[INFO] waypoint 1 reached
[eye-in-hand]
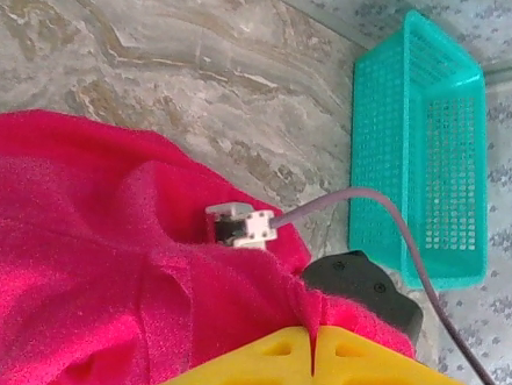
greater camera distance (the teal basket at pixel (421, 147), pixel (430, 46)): The teal basket at pixel (421, 147).
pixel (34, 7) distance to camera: 0.363 m.
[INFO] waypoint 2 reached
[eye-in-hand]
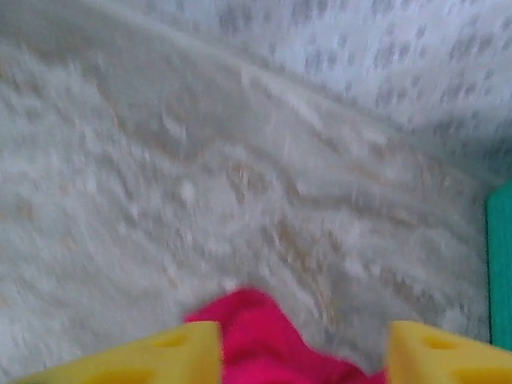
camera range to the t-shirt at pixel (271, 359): 0.380 m.
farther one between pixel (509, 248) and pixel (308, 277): Pixel (509, 248).
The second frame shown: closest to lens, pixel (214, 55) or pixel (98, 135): Pixel (98, 135).
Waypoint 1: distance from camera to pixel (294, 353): 0.077 m.
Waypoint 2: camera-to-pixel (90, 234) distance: 0.389 m.
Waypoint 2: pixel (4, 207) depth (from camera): 0.366 m.
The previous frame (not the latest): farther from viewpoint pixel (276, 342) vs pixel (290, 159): Pixel (290, 159).
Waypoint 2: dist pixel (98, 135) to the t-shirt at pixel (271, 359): 0.260 m.
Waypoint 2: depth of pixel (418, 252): 0.560 m.
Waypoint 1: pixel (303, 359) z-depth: 0.075 m.
